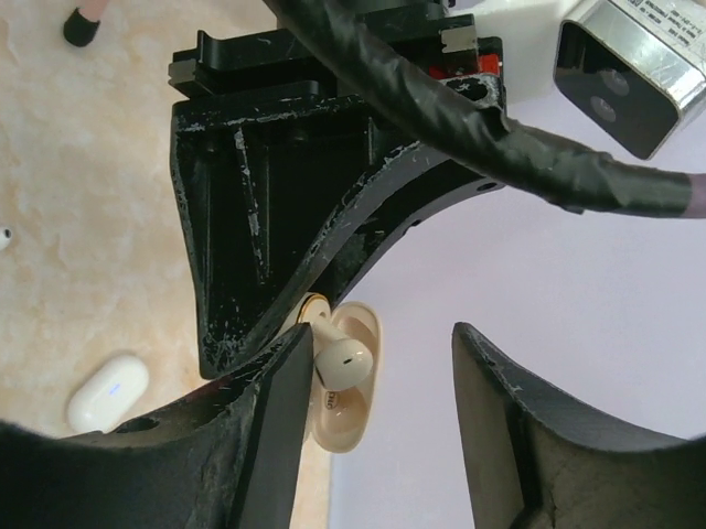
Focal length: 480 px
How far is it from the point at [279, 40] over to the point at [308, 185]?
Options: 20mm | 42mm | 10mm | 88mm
42mm
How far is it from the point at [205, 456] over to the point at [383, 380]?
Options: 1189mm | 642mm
642mm
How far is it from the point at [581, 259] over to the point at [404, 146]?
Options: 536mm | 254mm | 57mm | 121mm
536mm
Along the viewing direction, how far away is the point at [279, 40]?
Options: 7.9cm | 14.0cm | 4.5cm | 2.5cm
14.0cm
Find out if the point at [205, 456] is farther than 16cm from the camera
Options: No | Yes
No
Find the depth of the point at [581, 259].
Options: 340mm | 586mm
586mm
